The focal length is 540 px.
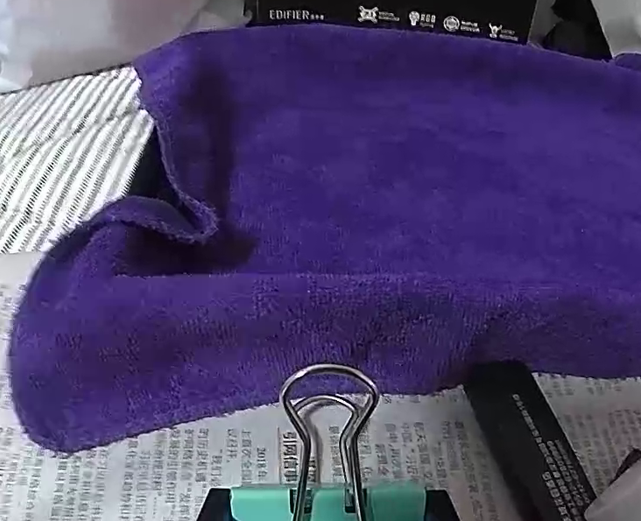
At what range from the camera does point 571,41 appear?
405mm

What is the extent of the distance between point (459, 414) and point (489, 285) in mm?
40

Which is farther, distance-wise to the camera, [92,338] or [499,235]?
[499,235]

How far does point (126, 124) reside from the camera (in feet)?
0.894

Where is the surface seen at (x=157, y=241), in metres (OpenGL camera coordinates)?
(-0.048, 0.007, -0.153)

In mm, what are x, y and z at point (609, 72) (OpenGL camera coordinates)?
(179, 128, -292)

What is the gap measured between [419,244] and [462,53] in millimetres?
155

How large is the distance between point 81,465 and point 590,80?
33.0 cm

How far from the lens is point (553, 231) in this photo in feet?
0.675

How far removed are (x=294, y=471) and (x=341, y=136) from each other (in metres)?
0.165

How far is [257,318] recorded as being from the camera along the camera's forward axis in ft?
0.425

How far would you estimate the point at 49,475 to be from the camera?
0.408ft

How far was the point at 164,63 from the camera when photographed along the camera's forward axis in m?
0.247

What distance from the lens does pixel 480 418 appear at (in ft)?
0.463

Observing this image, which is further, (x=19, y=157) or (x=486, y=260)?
(x=19, y=157)

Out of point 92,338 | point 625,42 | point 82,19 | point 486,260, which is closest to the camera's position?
point 92,338

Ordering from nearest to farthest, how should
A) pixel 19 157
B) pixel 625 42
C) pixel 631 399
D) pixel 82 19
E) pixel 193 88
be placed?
pixel 631 399 → pixel 193 88 → pixel 19 157 → pixel 82 19 → pixel 625 42

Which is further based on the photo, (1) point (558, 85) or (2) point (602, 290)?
(1) point (558, 85)

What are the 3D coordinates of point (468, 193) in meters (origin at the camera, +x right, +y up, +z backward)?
(0.061, 0.030, -0.221)

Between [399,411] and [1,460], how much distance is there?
11.7cm

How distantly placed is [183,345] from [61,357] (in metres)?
0.033

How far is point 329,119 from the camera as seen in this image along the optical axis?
26.3 cm

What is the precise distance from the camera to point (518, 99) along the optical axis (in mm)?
293
